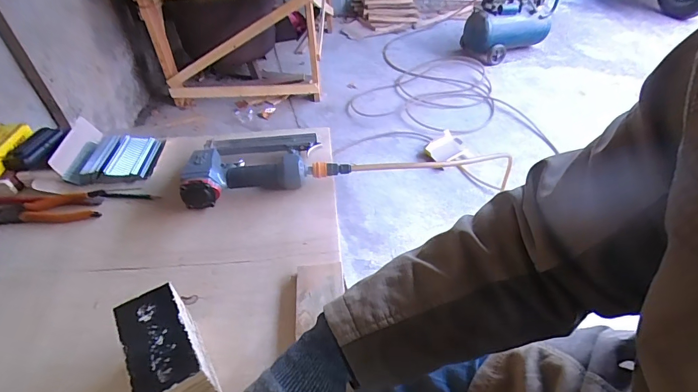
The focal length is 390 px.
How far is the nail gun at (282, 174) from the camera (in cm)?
67.8
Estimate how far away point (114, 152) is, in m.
0.68
